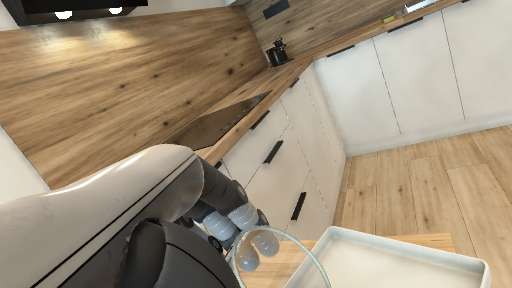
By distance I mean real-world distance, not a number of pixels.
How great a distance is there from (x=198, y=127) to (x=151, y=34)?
0.67 m

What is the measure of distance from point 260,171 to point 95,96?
783 millimetres

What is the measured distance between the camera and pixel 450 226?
1302 mm

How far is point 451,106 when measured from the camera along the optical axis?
1.85 metres

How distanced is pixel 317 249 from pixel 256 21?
2565 mm

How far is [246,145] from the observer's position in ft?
3.43

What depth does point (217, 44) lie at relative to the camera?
81.97 inches

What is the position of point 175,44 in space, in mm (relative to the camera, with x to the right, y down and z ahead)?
(-496, -613, 1687)

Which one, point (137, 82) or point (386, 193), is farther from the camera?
point (386, 193)

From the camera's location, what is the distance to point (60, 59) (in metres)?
1.10

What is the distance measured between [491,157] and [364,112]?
79.9 cm

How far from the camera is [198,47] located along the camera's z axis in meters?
1.88

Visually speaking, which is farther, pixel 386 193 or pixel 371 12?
pixel 371 12

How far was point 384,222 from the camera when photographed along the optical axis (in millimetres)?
1502

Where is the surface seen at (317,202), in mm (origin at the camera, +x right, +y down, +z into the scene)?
(340, 324, 1517)

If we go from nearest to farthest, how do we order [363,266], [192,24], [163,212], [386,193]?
[163,212] → [363,266] → [386,193] → [192,24]

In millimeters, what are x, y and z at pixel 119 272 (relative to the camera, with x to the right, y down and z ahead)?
(-41, 38, 81)

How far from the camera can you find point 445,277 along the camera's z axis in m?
0.34

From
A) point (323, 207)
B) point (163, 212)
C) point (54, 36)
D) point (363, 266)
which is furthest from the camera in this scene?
point (323, 207)

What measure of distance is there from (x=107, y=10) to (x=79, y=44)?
0.21 meters

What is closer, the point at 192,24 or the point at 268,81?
the point at 268,81

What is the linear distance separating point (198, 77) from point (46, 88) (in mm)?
902

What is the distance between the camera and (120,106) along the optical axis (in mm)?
1273
